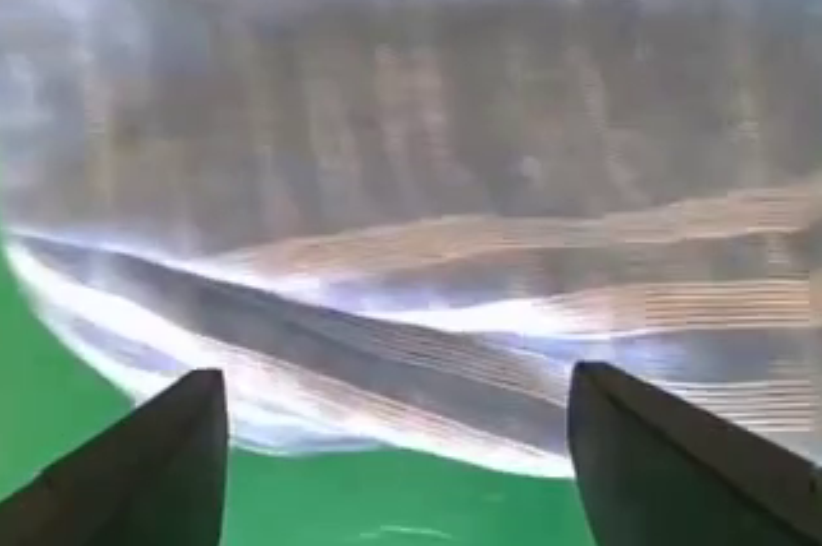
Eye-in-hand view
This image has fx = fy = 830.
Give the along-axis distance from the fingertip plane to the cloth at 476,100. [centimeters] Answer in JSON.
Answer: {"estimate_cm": 6.8}
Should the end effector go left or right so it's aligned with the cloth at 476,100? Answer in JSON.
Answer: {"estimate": "right"}
